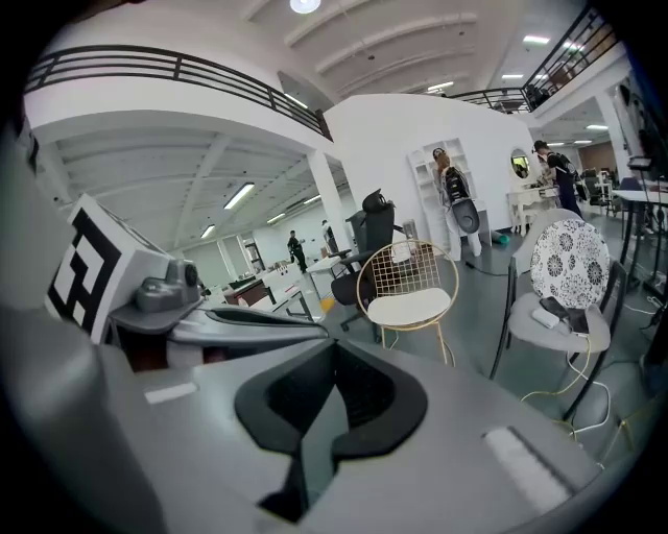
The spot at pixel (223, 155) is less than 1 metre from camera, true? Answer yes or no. No
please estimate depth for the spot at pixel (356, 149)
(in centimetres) 284.8 centimetres
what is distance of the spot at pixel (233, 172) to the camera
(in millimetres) 2359 millimetres
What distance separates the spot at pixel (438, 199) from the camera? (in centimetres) 234.8 centimetres
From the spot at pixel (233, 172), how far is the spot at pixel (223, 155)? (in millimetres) 570 millimetres
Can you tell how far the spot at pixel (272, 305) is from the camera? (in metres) 1.354 metres
